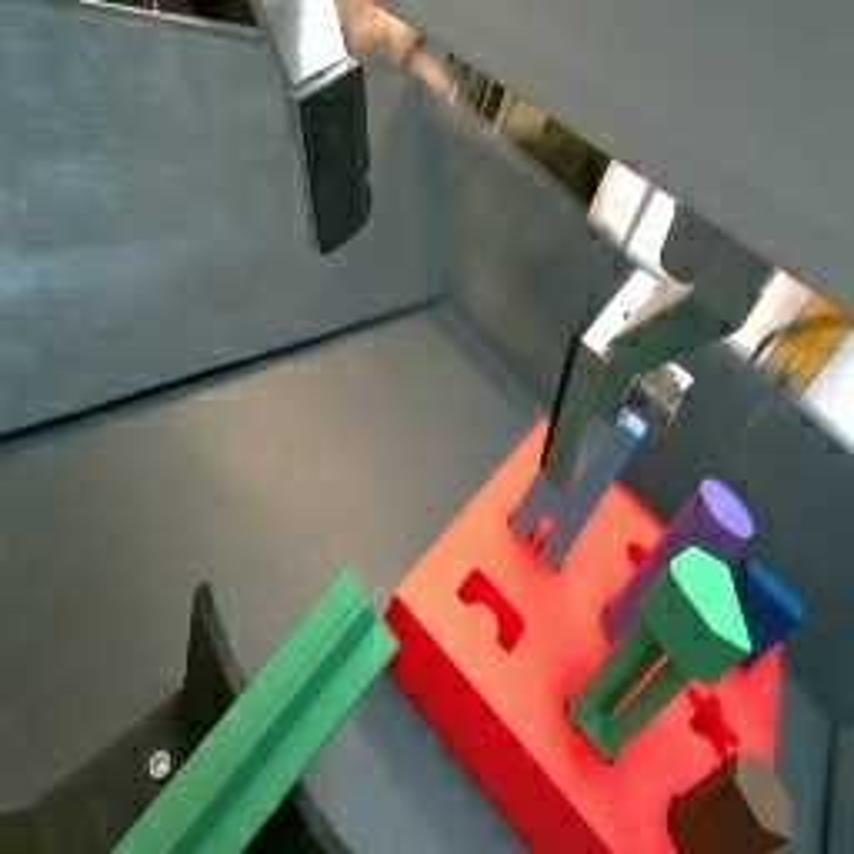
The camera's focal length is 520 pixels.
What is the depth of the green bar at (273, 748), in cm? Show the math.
Physical span ~ 3.5 cm
Endpoints: (229, 712), (301, 771)
Span in the image = sqrt((301 - 229)**2 + (771 - 712)**2) = 93 px
Distance from the camera = focal length * physical span / span in the image = 520 * 3.5 / 93 = 19.6 cm
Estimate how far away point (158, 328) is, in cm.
38.4
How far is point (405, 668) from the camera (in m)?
0.318
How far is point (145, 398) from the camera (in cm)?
37.9
